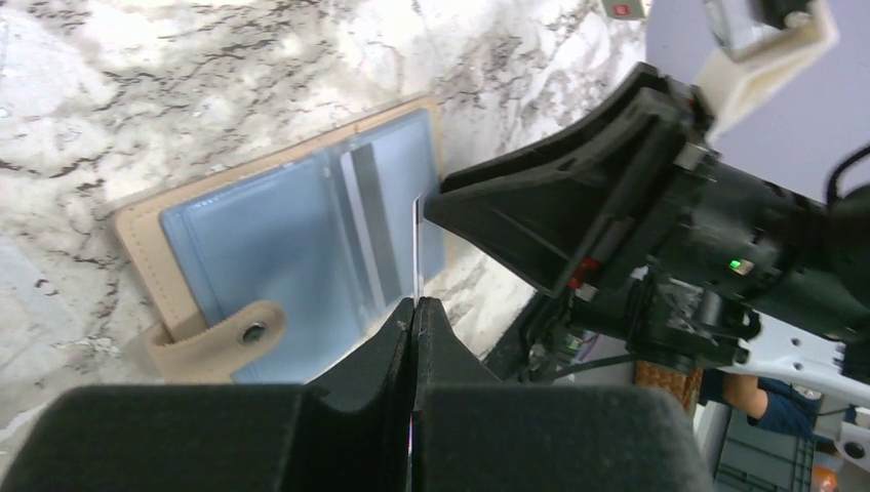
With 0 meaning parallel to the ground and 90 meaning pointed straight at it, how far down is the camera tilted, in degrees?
37
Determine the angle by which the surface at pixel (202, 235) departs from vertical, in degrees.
85
